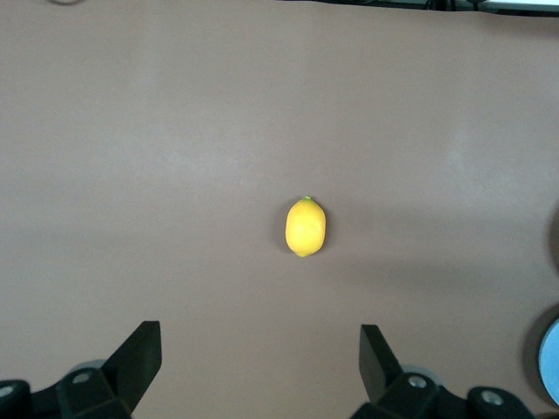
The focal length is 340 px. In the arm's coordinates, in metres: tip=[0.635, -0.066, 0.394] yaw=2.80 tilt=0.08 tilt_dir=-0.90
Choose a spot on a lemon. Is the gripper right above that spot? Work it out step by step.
Lemon: at (306, 224)
Spot straight below the gripper: (290, 243)
Error right in the picture ~ 0.024 m
Error up in the picture ~ 0.029 m
Picture right, in the arm's axes = (cos(yaw), sin(yaw)) = (cos(2.80), sin(2.80)) = (-0.942, 0.335)
Picture up, in the arm's axes = (-sin(yaw), cos(yaw)) = (-0.335, -0.942)
Move = error right * picture right + error up * picture up = 0.024 * (-0.942, 0.335) + 0.029 * (-0.335, -0.942) = (-0.032, -0.019) m
Target = tip + move = (0.635, -0.066) + (-0.032, -0.019) = (0.603, -0.085) m
Length of the move = sqrt((-0.032)**2 + (-0.019)**2) = 0.037 m
Lined up (within 0.02 m)? 0.037 >= 0.02, so no
